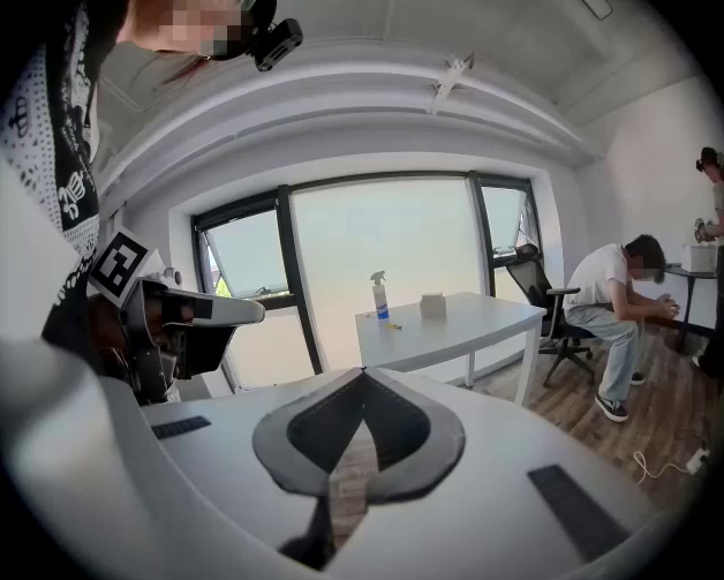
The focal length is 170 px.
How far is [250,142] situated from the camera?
83.8 centimetres

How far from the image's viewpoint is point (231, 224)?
4.151ft

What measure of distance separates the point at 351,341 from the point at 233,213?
1.44m

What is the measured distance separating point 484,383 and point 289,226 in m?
1.95

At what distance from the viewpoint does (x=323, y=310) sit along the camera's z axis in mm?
1381

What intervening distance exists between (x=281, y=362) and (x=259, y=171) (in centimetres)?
147.7

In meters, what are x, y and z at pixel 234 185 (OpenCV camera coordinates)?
(-0.877, -0.715, 0.938)

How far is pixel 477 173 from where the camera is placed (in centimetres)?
125.5

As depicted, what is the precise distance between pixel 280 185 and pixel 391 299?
1.25m

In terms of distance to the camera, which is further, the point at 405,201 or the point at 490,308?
the point at 405,201

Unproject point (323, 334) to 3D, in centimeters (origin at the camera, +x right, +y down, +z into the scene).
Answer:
(-32.0, 37.2, 140.4)

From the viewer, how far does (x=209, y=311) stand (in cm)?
14.0

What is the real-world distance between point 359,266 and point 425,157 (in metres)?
0.97

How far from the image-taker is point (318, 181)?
47.69 inches

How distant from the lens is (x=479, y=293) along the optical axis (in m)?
1.48

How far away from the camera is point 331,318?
54.83 inches

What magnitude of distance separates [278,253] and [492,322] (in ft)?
4.83

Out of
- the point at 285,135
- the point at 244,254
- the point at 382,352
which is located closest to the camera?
the point at 382,352

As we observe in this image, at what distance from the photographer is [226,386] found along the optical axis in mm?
1267

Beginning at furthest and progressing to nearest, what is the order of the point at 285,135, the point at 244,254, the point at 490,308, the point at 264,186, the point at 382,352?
the point at 244,254 → the point at 264,186 → the point at 285,135 → the point at 490,308 → the point at 382,352

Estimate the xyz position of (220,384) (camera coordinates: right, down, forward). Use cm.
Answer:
(-126.7, 84.7, 121.0)

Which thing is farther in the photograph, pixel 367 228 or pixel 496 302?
pixel 367 228
